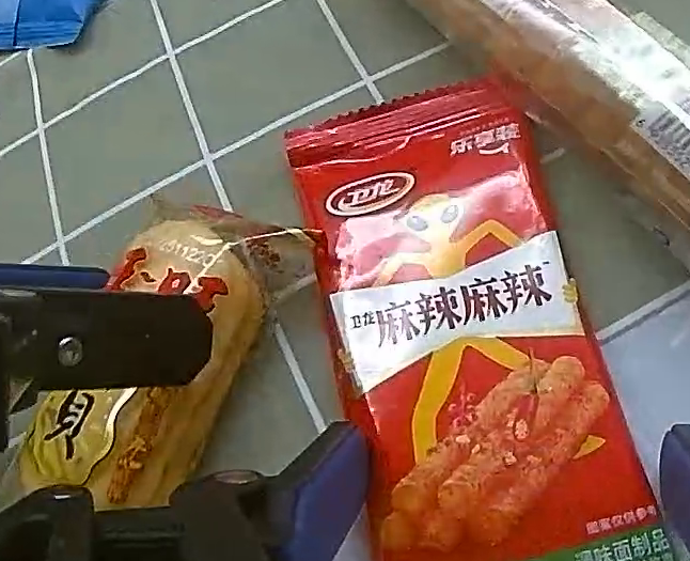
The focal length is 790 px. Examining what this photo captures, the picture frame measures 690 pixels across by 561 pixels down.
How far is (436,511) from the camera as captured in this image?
0.517 ft

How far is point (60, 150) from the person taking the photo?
0.25m

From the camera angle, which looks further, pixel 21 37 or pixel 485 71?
pixel 21 37

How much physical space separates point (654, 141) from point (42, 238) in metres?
0.17

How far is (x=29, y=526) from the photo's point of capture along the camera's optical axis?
8.3 centimetres

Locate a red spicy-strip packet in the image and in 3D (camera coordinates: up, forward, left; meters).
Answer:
[488,373], at (-0.020, 0.167, -0.030)

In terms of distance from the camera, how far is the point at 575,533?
0.15 meters

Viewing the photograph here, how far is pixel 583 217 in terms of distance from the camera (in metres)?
0.19

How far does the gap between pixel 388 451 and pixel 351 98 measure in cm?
10.5

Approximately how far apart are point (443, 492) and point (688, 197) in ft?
0.26

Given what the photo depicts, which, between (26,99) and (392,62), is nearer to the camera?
(392,62)

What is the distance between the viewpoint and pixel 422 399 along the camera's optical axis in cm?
16.8

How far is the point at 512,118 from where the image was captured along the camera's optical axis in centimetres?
19.0

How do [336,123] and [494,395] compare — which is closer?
[494,395]

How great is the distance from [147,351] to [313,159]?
0.238 feet

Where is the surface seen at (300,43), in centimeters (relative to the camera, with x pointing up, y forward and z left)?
(7.2, 24.0, 1.5)

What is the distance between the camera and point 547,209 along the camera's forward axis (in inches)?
7.08

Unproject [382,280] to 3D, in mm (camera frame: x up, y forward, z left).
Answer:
(0, 182, -9)
